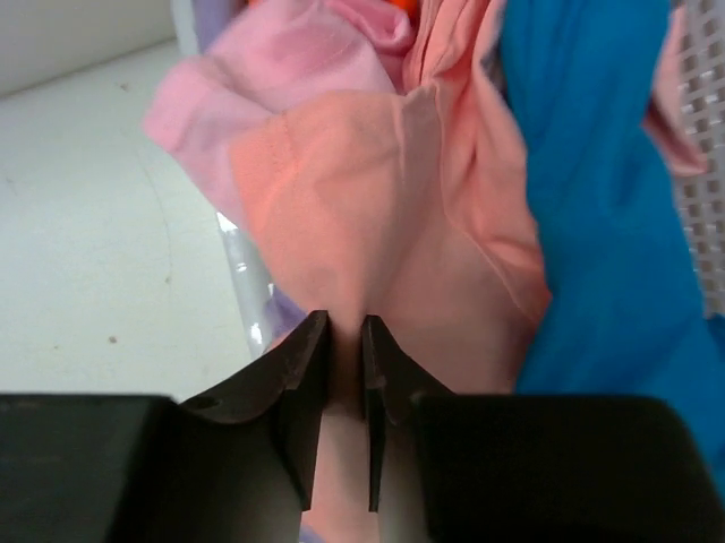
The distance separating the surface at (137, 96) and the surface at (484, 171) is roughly three hundred four millimetres.
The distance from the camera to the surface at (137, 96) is three hundred fifty-seven millimetres.
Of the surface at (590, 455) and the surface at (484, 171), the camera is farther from the surface at (484, 171).
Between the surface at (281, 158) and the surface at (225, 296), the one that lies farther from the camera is the surface at (225, 296).
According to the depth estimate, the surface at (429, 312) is one hundred seventy-one millimetres from the camera.
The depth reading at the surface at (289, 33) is one hundred eighty-six millimetres.
